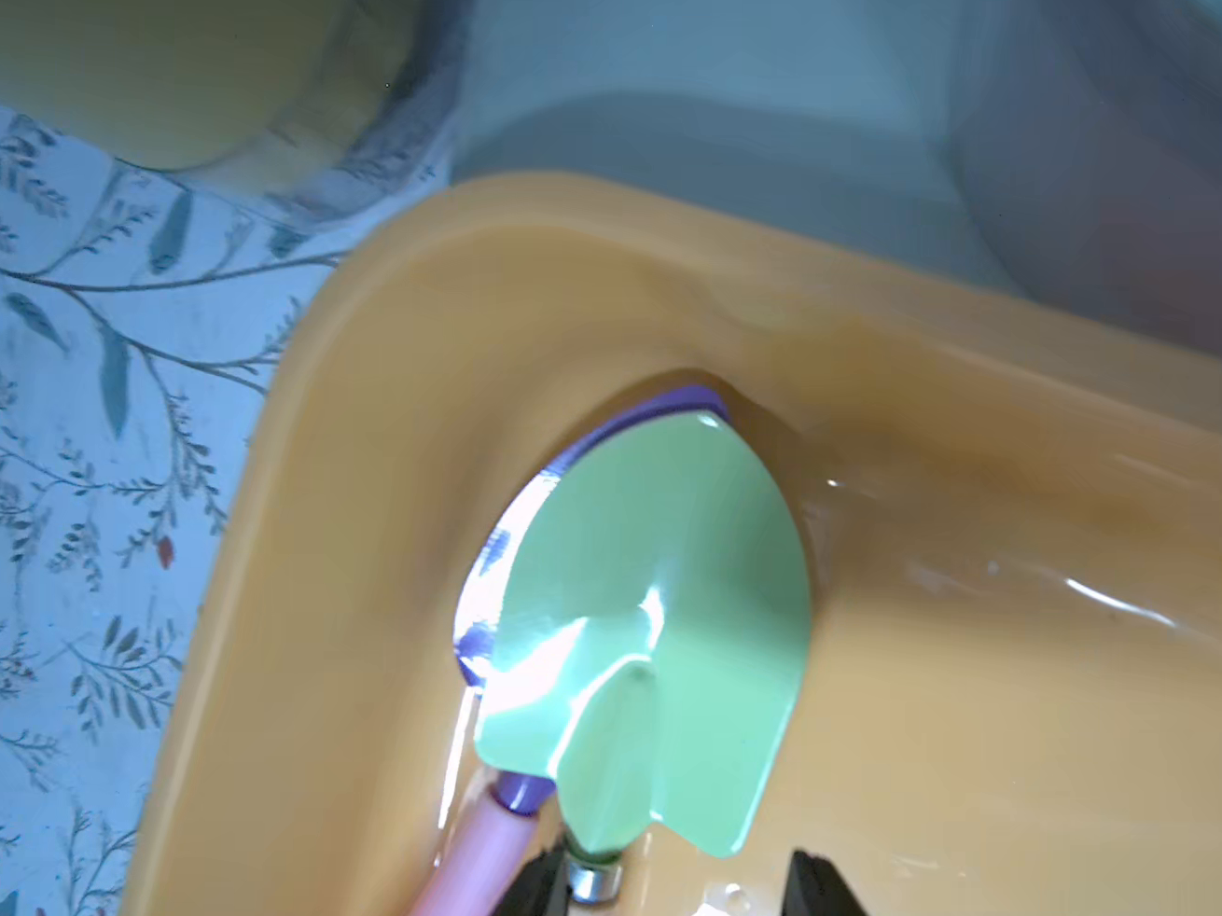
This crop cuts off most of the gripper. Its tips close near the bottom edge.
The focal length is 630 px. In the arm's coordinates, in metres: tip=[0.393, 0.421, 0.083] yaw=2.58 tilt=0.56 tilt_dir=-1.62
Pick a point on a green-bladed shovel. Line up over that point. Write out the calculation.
Green-bladed shovel: pixel (671, 615)
Going straight down, the gripper lands at: (759, 767)
Offset right in the image ~ -0.019 m
Offset up in the image ~ 0.034 m
Image right, in the arm's axes = (cos(yaw), sin(yaw)) = (cos(2.58), sin(2.58)) = (-0.846, 0.533)
Image up, in the arm's axes = (-sin(yaw), cos(yaw)) = (-0.533, -0.846)
Move = offset right * image right + offset up * image up = -0.019 * (-0.846, 0.533) + 0.034 * (-0.533, -0.846) = (-0.002, -0.039) m
Target = tip + move = (0.393, 0.421) + (-0.002, -0.039) = (0.391, 0.382) m
Length of the move = sqrt((-0.002)**2 + (-0.039)**2) = 0.039 m
Already lined up (within 0.02 m)? 0.039 >= 0.02, so no
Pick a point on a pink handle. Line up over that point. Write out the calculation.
Pink handle: pixel (448, 914)
Going straight down, the gripper lands at: (759, 767)
Offset right in the image ~ -0.076 m
Offset up in the image ~ -0.038 m
Image right, in the arm's axes = (cos(yaw), sin(yaw)) = (cos(2.58), sin(2.58)) = (-0.846, 0.533)
Image up, in the arm's axes = (-sin(yaw), cos(yaw)) = (-0.533, -0.846)
Move = offset right * image right + offset up * image up = -0.076 * (-0.846, 0.533) + (-0.038) * (-0.533, -0.846) = (0.085, -0.008) m
Target = tip + move = (0.393, 0.421) + (0.085, -0.008) = (0.478, 0.413) m
Length of the move = sqrt(0.085**2 + (-0.008)**2) = 0.085 m
Already lined up (within 0.02 m)? 0.085 >= 0.02, so no
